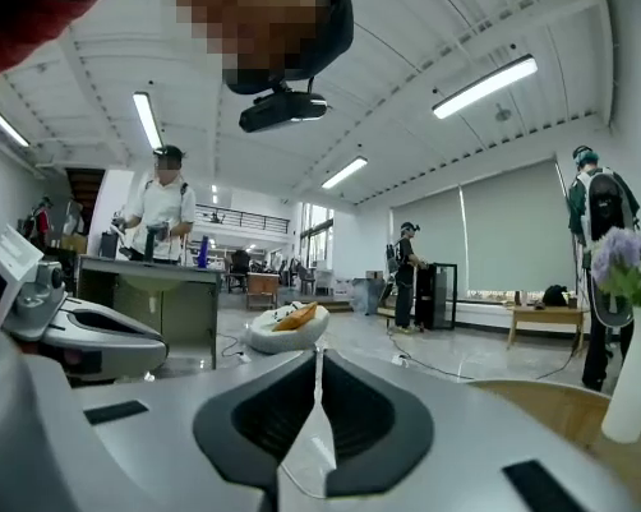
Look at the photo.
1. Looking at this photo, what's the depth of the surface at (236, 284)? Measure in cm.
Approximately 475.7 cm.
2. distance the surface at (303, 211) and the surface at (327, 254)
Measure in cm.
Close to 172.7 cm.
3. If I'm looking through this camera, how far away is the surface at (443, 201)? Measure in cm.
338.4 cm.
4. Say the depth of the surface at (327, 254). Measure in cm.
Close to 602.8 cm.
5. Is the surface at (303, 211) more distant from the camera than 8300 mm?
no
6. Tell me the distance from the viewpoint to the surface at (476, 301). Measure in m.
Looks like 2.679 m.
